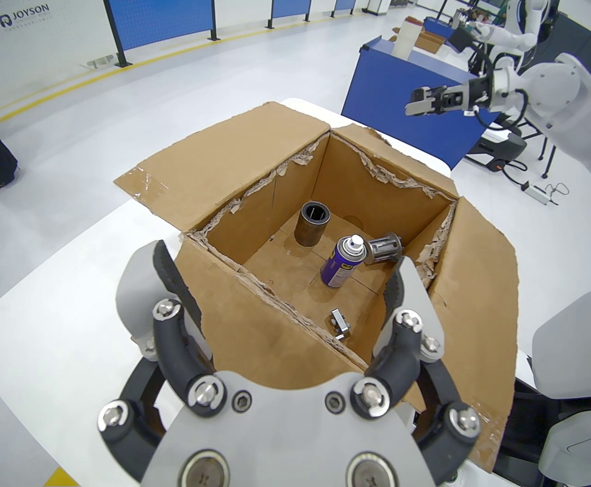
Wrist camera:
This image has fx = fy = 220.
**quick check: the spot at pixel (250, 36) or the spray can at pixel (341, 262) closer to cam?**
The spray can at pixel (341, 262)

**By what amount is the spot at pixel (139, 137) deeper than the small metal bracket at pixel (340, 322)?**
Around 124.9 centimetres

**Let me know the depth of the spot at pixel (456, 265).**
Around 24.2 centimetres

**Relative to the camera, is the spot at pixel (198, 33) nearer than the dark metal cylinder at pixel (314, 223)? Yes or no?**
No

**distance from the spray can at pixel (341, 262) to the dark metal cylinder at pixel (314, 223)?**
Around 8.2 centimetres

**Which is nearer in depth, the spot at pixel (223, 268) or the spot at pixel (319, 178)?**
The spot at pixel (223, 268)

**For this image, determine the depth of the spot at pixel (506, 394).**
Around 18.7 centimetres

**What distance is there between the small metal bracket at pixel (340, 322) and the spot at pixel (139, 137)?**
Around 194.8 centimetres

